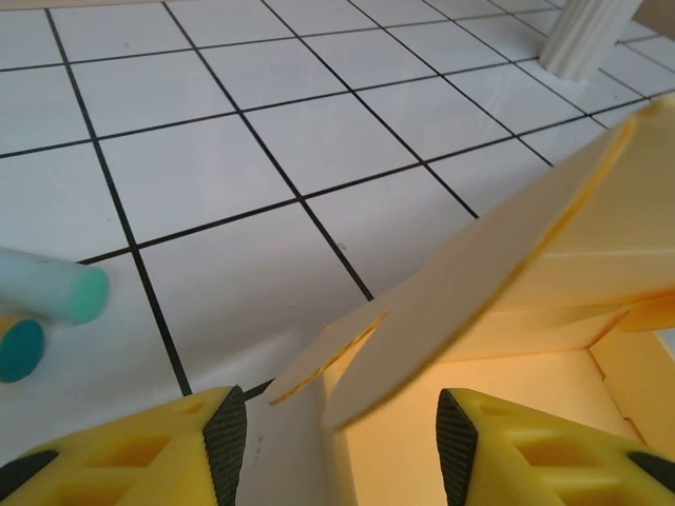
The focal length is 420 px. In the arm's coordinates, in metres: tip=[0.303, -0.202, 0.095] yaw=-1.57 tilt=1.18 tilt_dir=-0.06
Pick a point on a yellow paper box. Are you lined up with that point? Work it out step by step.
Yellow paper box: pixel (538, 310)
Going straight down, the gripper lands at: (306, 493)
Gap right in the picture ≈ 0.092 m
Gap up in the picture ≈ 0.063 m
Picture right, in the arm's axes = (cos(yaw), sin(yaw)) = (cos(-1.57), sin(-1.57)) = (0.001, -1.000)
Picture up, in the arm's axes = (-sin(yaw), cos(yaw)) = (1.000, 0.001)
Move = gap right × picture right + gap up × picture up = 0.092 × (0.001, -1.000) + 0.063 × (1.000, 0.001) = (0.063, -0.092) m
Goal = tip + move = (0.303, -0.202) + (0.063, -0.092) = (0.366, -0.294) m
Length of the move = √(0.063² + (-0.092)²) = 0.112 m
Lined up (within 0.02 m)? 0.112 ≥ 0.02, so no
